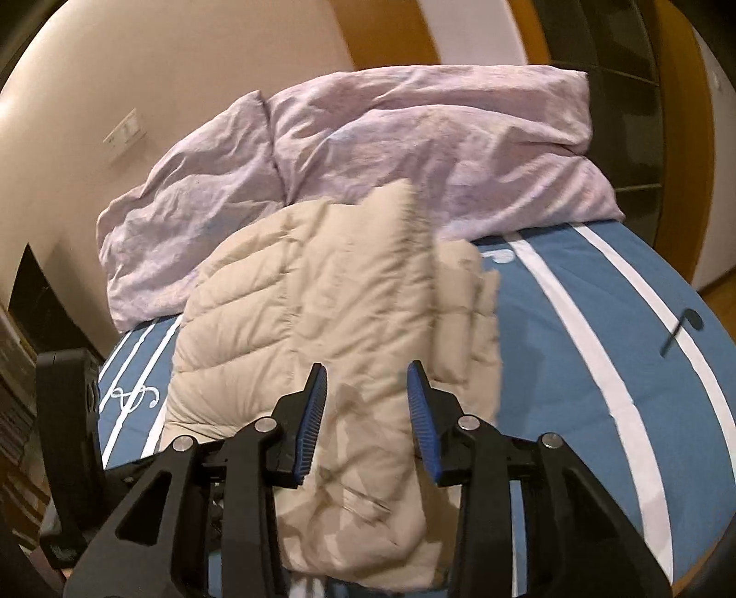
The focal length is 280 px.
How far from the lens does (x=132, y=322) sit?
55.9 cm

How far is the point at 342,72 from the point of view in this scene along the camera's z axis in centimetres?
34.6

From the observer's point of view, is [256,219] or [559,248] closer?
[559,248]

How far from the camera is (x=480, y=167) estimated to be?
33.2 centimetres

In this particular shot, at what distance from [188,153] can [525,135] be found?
0.580 m

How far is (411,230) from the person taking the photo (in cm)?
14.7

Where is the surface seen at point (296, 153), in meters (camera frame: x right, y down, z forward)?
(-0.111, -0.227, 0.393)

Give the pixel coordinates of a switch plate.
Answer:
(124, 131)

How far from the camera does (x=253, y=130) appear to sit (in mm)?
425

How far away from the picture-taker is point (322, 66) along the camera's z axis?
0.405m

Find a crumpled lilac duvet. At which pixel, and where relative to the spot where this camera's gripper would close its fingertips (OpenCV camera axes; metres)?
(414, 147), offset (0.065, -0.245, 0.218)

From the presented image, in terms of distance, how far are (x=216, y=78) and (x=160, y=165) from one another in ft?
0.720

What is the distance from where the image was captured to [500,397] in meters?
0.210

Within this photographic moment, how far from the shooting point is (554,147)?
331mm

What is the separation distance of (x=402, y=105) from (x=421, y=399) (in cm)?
40.6

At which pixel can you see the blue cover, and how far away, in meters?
(598, 368), 0.188 meters

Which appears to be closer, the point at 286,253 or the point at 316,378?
the point at 316,378

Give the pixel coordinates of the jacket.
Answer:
(322, 313)

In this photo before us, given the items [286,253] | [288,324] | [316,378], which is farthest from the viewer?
[286,253]

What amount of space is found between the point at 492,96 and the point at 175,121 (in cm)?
65.0

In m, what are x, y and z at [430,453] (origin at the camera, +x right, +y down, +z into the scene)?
(0.019, 0.046, 0.073)
